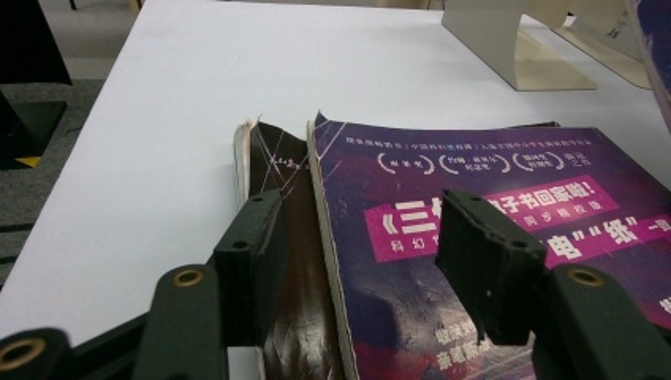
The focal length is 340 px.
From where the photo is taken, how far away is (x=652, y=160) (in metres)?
0.227

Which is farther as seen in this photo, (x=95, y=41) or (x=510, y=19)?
(x=95, y=41)

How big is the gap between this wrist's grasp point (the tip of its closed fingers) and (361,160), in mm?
54

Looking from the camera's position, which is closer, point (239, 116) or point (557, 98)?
point (239, 116)

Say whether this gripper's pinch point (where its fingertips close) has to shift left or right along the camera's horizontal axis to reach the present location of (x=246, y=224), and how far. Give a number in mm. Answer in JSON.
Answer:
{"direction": "left", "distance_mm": 30}

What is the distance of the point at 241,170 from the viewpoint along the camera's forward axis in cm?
14.8

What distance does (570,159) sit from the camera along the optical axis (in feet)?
0.591

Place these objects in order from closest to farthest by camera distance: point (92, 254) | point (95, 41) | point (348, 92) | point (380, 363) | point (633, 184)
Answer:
point (380, 363), point (92, 254), point (633, 184), point (348, 92), point (95, 41)

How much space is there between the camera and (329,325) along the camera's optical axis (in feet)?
0.382

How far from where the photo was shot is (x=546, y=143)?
0.187 m

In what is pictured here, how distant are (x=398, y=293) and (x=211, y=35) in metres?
0.261

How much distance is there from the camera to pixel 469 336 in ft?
0.376

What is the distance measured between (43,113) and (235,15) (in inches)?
49.92

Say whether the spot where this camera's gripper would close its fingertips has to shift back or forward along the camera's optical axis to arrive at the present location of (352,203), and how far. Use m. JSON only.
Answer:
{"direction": "forward", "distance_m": 0.029}

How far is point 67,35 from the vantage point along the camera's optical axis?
1599mm

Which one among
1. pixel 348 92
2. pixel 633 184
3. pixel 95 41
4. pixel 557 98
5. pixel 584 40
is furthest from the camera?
pixel 95 41

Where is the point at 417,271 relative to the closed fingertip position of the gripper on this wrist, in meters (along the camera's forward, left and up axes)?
(0.014, -0.021, -0.023)

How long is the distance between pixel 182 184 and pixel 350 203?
0.085 meters

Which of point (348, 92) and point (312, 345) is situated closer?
point (312, 345)

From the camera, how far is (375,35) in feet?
1.041

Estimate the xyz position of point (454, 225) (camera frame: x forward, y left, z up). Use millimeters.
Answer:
(89, -31, -9)

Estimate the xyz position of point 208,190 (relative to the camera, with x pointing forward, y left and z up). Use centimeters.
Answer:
(16.5, 6.1, 0.0)

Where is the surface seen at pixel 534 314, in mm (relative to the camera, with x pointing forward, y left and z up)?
(69, -40, -25)

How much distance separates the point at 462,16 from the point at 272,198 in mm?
309

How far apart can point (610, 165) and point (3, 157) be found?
1421 millimetres

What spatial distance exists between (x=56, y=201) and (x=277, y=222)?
5.04 inches

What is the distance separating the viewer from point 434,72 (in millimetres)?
278
